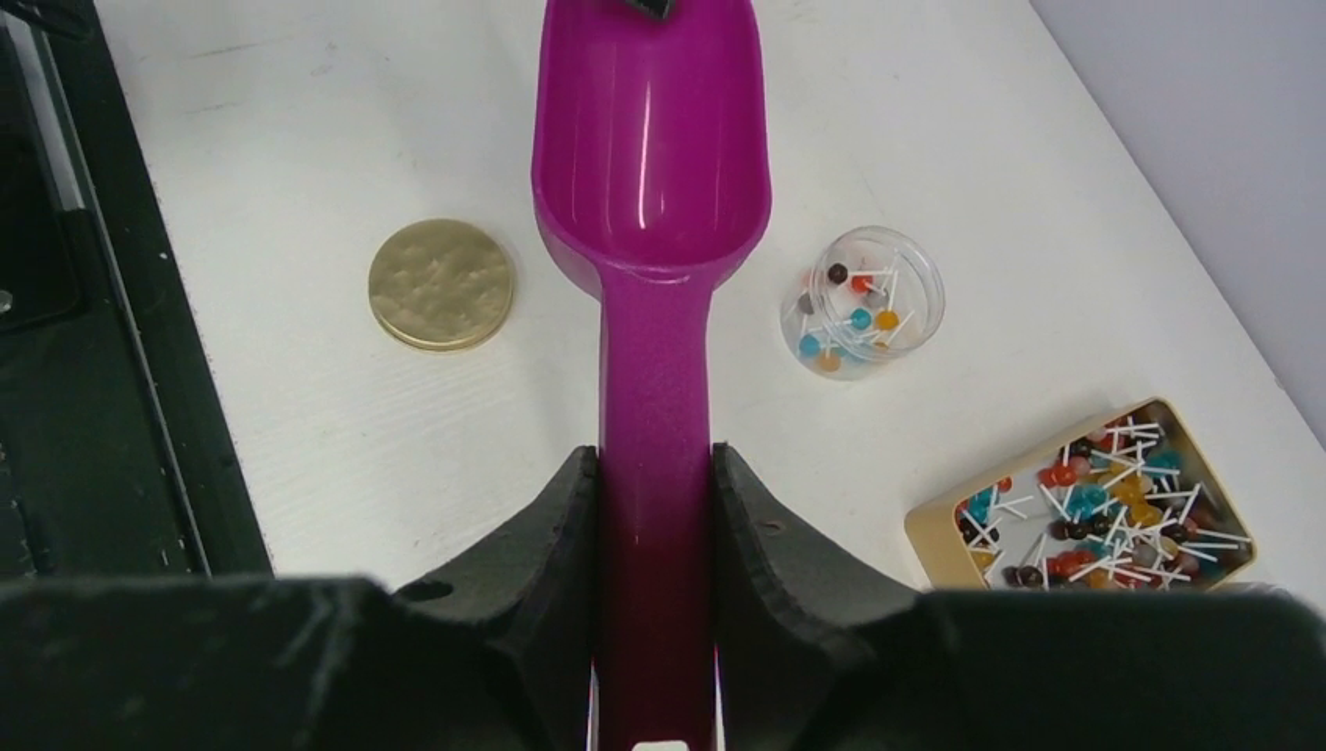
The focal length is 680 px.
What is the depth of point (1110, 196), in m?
0.553
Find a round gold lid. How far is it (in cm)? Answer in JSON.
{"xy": [440, 274], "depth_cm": 40.1}
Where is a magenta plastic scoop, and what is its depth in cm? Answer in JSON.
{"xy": [651, 155], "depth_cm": 15.3}
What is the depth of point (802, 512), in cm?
41.6
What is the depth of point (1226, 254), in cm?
53.8
